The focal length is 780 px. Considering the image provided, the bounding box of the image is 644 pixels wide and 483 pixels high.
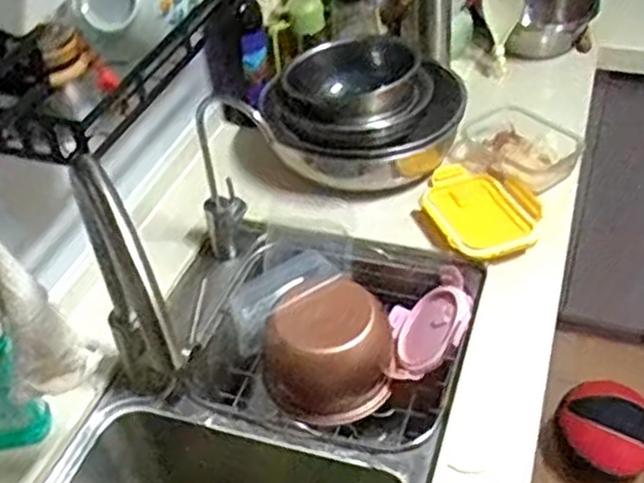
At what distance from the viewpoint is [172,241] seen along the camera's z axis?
106.5 centimetres

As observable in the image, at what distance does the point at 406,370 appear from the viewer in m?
0.941

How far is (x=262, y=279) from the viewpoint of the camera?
99.4cm

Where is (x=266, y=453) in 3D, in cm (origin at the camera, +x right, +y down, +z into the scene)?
(-6.2, 23.5, 86.6)

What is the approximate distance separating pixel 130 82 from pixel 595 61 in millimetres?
854

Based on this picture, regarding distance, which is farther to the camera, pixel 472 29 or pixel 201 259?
pixel 472 29

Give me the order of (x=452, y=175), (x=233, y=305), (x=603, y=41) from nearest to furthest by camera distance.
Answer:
(x=233, y=305)
(x=452, y=175)
(x=603, y=41)

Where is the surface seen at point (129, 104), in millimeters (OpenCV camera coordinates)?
(-199, -142, 810)

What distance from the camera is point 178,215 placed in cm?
104.5

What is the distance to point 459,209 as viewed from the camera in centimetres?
106.1

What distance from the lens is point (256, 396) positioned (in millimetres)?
969

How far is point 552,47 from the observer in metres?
1.311

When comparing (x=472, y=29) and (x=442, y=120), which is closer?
(x=442, y=120)

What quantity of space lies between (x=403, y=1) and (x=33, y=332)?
936 millimetres

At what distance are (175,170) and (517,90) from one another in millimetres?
682

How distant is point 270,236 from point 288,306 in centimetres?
16.9

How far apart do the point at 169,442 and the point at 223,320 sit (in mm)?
164

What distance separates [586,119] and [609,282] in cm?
46.2

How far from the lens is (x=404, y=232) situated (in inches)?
40.49

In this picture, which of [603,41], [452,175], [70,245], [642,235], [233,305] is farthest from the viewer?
[642,235]

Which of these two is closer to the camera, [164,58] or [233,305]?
[164,58]

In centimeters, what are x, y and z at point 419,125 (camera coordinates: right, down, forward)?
(13.0, -15.5, 102.8)

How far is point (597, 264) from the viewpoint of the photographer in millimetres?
1712
